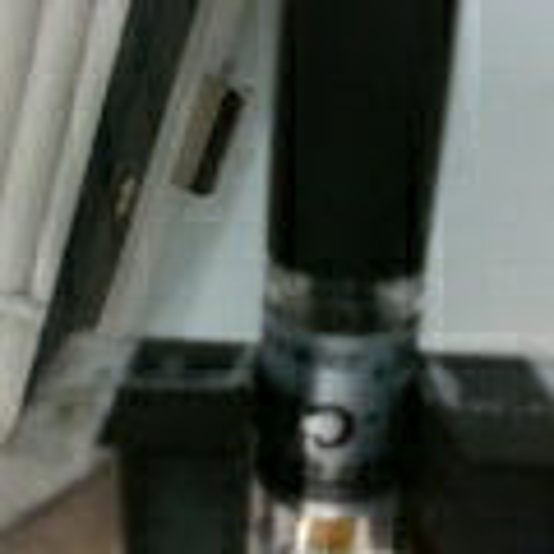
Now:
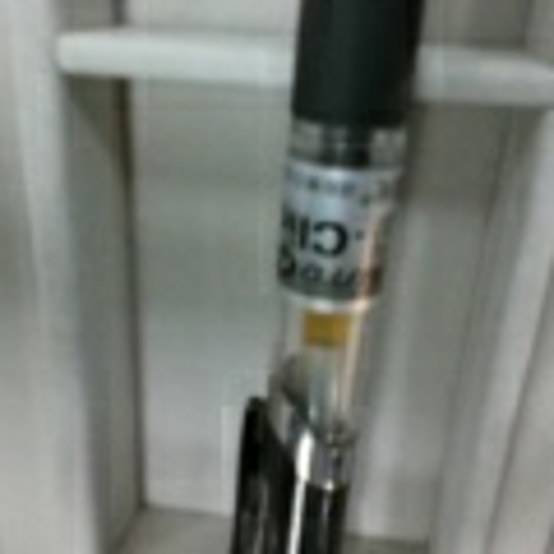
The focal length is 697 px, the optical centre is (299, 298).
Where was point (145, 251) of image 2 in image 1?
out of view
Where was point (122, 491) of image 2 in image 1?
out of view
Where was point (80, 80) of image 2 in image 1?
out of view
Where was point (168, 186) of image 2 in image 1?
out of view
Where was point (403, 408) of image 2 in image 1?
out of view
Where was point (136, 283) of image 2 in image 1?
out of view
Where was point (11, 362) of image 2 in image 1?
out of view
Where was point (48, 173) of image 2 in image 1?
out of view
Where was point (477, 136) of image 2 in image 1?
out of view
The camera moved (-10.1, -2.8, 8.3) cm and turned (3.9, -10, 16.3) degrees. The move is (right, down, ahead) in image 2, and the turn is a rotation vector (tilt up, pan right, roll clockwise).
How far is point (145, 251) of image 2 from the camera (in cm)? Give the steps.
In image 1: out of view, so can't triangulate
Estimated depth ~ 10.3 cm
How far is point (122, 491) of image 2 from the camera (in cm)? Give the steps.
In image 1: out of view, so can't triangulate
Estimated depth ~ 11.3 cm
